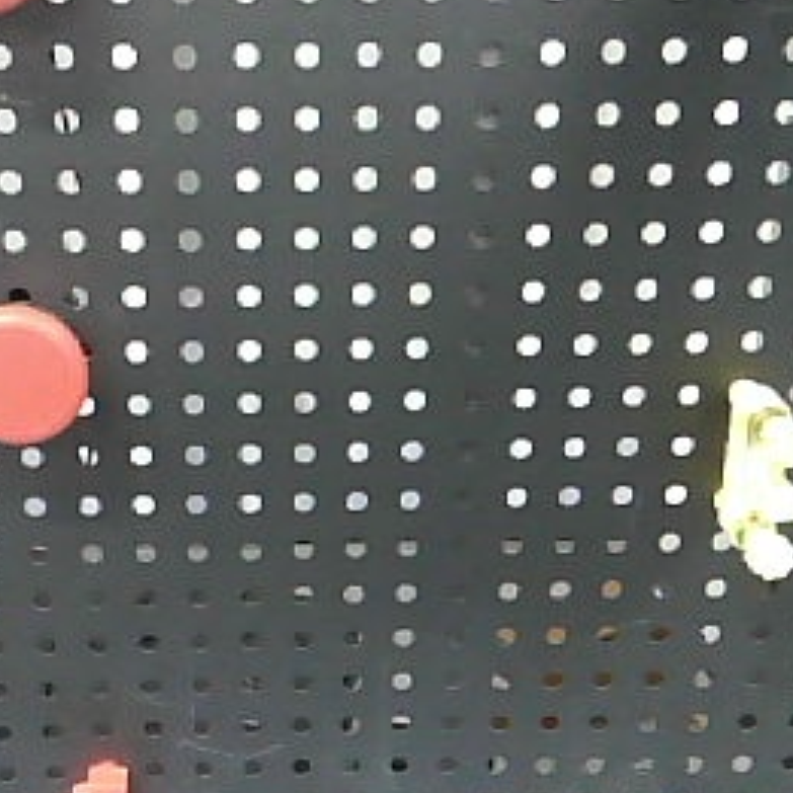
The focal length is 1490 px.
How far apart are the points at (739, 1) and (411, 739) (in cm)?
23.4
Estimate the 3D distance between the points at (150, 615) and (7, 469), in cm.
6.3
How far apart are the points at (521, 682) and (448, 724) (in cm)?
2.7
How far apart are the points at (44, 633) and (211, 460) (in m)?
0.076
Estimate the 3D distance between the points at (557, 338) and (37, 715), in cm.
19.6
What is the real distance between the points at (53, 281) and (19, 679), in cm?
12.6
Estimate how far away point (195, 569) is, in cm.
45.1
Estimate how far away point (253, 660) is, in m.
0.467
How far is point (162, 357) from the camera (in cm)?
42.0
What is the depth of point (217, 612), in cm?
45.7
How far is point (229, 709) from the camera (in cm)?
47.4
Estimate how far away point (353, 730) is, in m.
0.477
